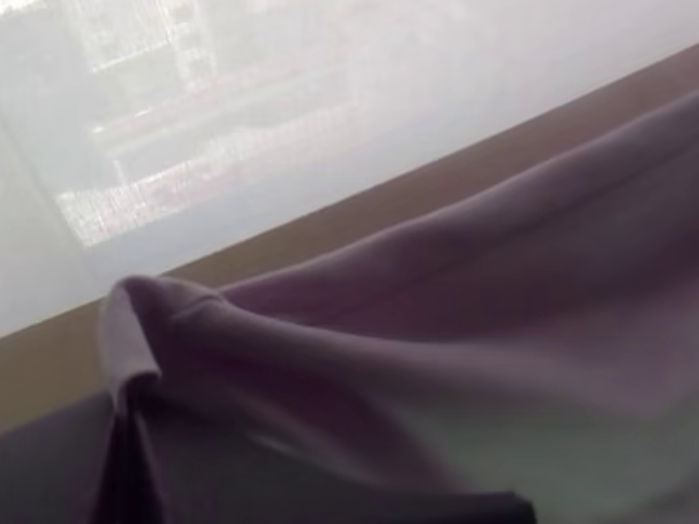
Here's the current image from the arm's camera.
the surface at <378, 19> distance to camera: 488 mm
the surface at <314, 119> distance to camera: 527 mm
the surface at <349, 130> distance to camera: 555 mm
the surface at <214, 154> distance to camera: 500 mm
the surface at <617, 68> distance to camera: 689 mm
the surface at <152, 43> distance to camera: 403 mm
